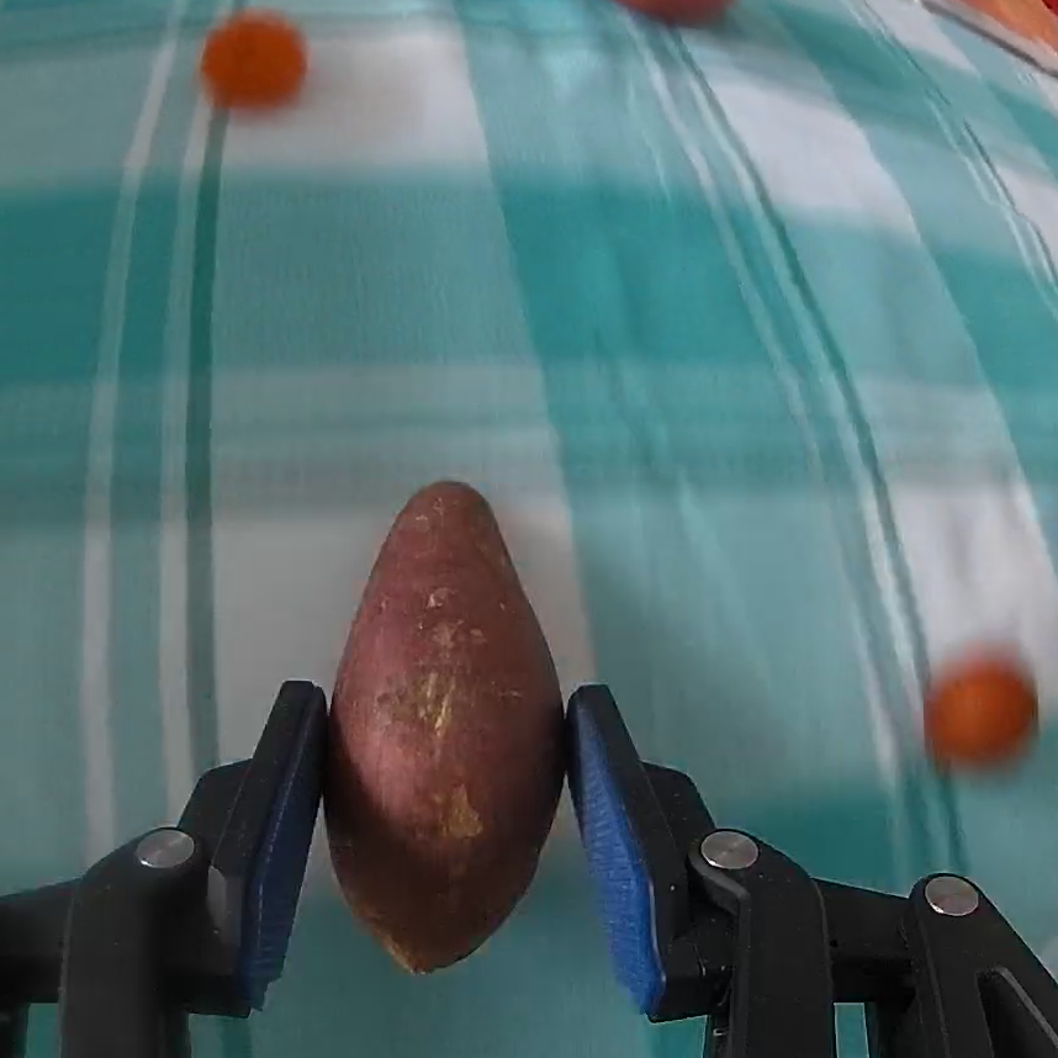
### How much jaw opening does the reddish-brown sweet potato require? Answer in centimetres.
3.3 centimetres.

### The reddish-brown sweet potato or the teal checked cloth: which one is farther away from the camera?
The teal checked cloth.

